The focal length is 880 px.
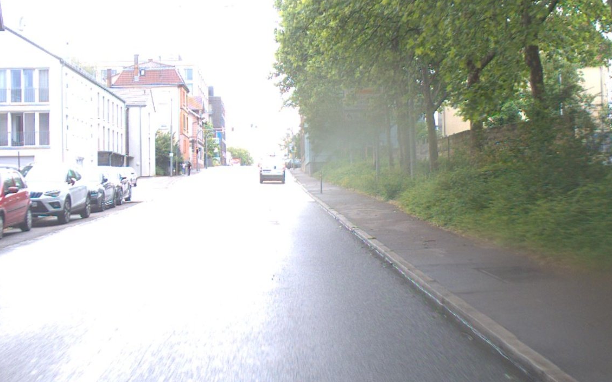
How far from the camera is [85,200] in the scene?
24928 mm

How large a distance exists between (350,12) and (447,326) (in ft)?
40.0

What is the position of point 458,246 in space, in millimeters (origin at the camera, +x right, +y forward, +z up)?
(2663, 15347, -922)

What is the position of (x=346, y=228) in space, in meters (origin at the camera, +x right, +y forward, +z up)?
(0.98, 21.29, -0.87)

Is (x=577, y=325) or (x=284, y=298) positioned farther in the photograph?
(x=284, y=298)

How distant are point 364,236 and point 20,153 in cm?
4352

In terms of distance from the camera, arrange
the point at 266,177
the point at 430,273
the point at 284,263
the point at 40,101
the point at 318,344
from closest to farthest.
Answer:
the point at 318,344
the point at 430,273
the point at 284,263
the point at 40,101
the point at 266,177

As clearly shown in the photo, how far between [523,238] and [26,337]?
932cm

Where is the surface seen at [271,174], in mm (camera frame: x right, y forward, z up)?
(-2731, 69751, 1252)

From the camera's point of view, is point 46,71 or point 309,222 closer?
point 309,222

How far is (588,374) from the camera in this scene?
240 inches

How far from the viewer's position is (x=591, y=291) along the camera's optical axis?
9.82m

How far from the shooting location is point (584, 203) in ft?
43.1

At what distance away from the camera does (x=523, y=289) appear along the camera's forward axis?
10.0 m

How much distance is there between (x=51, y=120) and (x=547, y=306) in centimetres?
5235

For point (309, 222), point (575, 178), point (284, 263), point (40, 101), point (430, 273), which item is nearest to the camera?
point (430, 273)

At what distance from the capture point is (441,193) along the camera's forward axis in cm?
2216

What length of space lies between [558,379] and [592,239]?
20.8 ft

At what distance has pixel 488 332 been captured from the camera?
8.14m

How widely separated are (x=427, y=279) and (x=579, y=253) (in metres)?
2.28

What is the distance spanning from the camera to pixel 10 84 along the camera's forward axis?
5733cm

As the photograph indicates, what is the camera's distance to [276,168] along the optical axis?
69.8m

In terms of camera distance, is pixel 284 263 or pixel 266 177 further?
pixel 266 177
